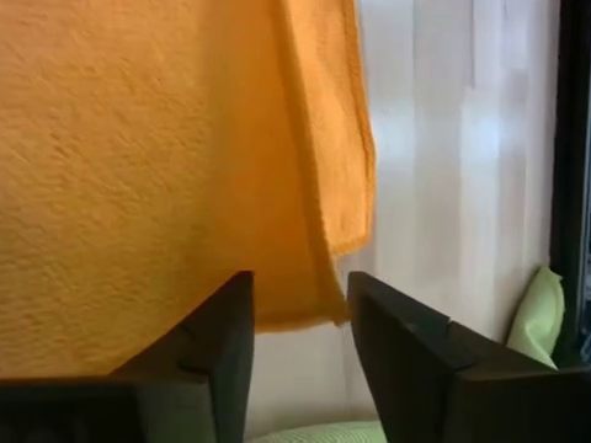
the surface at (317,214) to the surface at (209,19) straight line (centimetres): 6.6
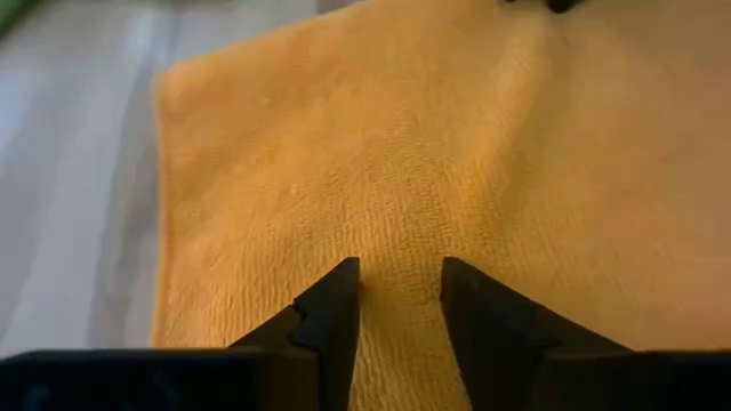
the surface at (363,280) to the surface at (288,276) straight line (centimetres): 2.2
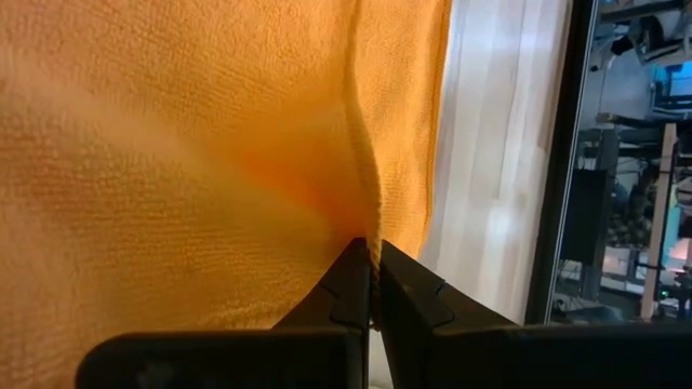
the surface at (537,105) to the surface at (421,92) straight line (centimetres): 21.4
